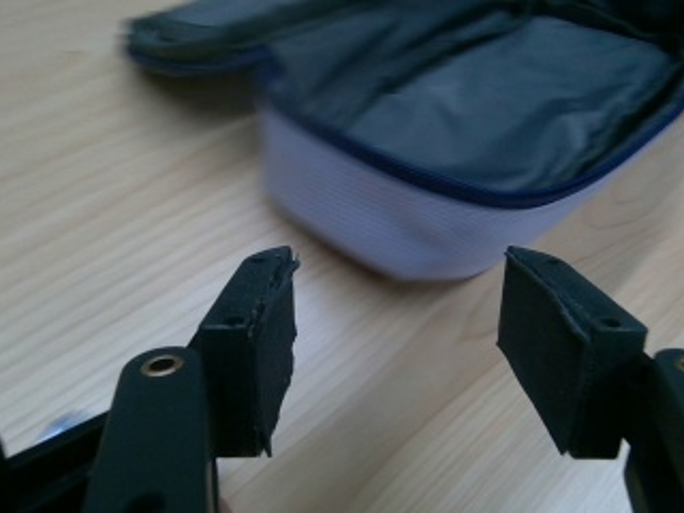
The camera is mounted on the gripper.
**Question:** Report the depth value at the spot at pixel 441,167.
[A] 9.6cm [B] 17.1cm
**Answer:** B

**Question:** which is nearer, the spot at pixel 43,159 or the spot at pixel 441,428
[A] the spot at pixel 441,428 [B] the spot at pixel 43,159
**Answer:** A

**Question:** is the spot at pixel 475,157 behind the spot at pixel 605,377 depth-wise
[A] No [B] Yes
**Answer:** B

